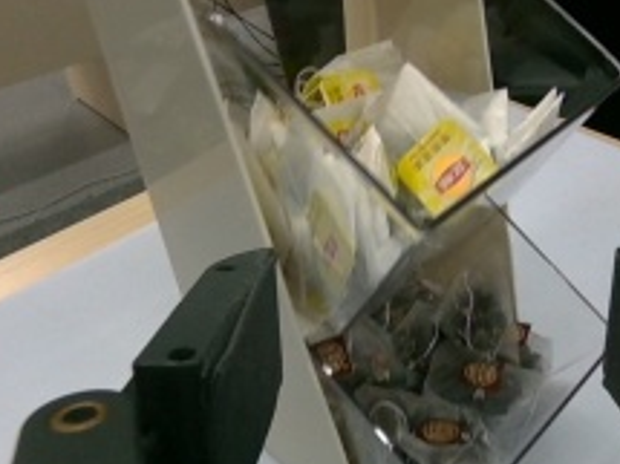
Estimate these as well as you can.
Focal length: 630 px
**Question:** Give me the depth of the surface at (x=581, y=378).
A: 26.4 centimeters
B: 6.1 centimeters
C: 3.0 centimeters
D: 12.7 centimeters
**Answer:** A: 26.4 centimeters

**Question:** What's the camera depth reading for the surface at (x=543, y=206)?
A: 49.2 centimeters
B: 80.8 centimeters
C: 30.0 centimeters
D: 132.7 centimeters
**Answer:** A: 49.2 centimeters

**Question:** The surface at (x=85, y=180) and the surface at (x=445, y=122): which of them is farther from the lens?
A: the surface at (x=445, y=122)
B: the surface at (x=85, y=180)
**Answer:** B: the surface at (x=85, y=180)

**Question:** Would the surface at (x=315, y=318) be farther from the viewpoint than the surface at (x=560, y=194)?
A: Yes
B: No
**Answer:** B: No

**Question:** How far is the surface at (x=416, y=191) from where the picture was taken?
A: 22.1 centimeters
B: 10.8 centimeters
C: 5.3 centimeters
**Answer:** A: 22.1 centimeters

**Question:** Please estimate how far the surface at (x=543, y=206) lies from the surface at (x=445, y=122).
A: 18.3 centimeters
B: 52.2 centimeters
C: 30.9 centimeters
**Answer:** C: 30.9 centimeters

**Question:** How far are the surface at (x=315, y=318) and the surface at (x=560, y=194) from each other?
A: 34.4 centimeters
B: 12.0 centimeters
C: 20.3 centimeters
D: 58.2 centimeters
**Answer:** A: 34.4 centimeters

